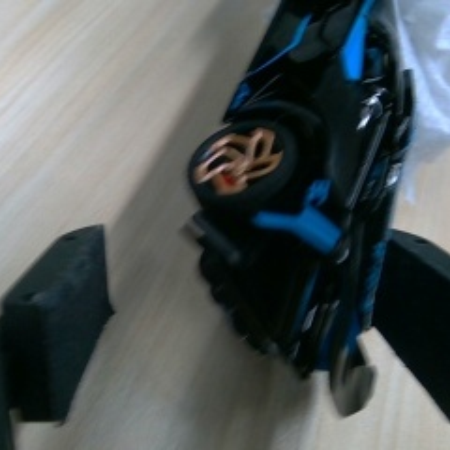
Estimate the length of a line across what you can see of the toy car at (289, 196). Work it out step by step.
Real size ~ 4.1 cm
Edge pixels: (188, 181), (390, 212)
Apparent size = sqrt((390 - 188)**2 + (212 - 181)**2) = 204 px
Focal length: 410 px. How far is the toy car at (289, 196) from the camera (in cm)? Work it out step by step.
Distance from the camera = focal length * real size / apparent size = 410 * 4.1 / 204 = 8.2 cm
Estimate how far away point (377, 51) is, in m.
0.087
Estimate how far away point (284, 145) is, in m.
0.081
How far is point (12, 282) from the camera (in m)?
0.108
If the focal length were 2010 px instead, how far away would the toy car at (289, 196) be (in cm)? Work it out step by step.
Distance from the camera = focal length * real size / apparent size = 2010 * 4.1 / 204 = 40.4 cm
